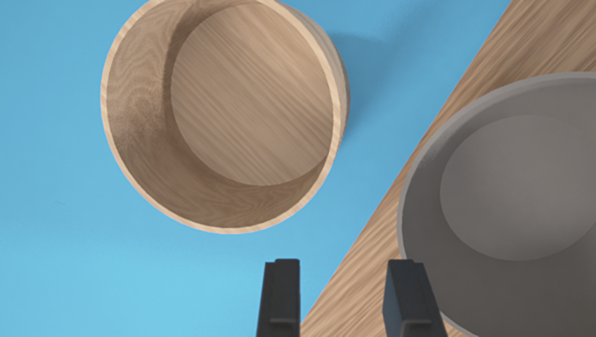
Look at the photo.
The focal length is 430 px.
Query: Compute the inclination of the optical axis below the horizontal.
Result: roughly 70 deg
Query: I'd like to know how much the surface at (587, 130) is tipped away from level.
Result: roughly 57 deg
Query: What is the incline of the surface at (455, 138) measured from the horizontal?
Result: roughly 60 deg
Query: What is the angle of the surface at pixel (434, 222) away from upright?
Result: roughly 31 deg
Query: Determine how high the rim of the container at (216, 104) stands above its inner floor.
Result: roughly 58mm
